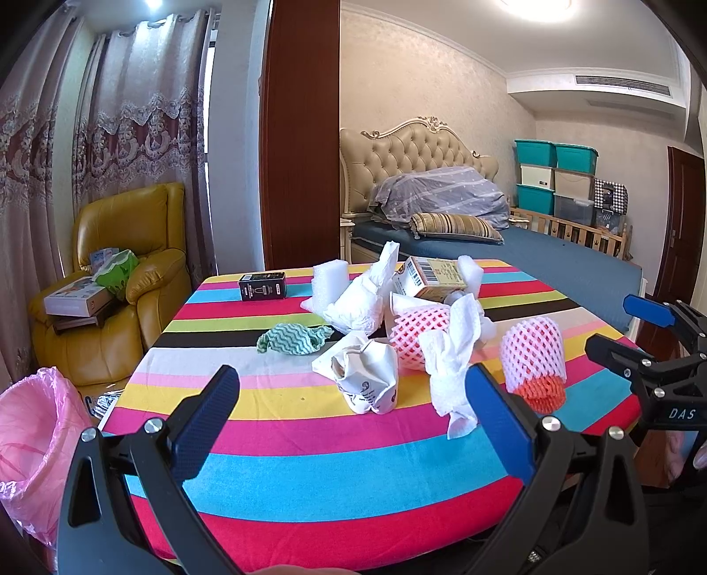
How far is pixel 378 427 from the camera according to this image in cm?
22.5

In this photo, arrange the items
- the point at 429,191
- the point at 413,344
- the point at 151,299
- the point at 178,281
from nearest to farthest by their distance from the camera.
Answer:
the point at 413,344 → the point at 151,299 → the point at 178,281 → the point at 429,191

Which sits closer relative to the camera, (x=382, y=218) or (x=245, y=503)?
(x=245, y=503)

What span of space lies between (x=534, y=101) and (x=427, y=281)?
13.363 ft

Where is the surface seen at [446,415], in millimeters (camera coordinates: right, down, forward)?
(88, 119, 232)

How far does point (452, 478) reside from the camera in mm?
168

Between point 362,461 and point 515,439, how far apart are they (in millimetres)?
163

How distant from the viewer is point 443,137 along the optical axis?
7.262ft

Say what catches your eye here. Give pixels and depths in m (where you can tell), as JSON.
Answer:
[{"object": "small black box", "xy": [262, 286], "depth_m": 0.461}, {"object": "yellow armchair", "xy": [159, 274], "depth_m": 0.875}, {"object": "green rag", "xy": [291, 338], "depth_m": 0.313}, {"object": "twisted white tissue", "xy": [450, 367], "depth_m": 0.220}, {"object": "bed", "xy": [530, 261], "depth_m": 1.125}, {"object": "pink-and-orange foam fruit net", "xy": [533, 362]}]

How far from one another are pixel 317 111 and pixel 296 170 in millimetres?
227

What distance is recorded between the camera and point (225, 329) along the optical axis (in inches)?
14.81

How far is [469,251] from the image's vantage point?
1.260 metres

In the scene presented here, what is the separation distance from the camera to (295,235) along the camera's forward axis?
885mm

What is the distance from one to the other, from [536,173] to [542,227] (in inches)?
26.60

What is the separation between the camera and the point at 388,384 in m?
0.227

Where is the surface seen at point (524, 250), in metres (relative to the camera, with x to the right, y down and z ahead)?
(0.993, -0.243, 1.353)

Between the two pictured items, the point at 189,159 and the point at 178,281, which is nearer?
the point at 178,281

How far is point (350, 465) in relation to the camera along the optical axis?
7.35 inches
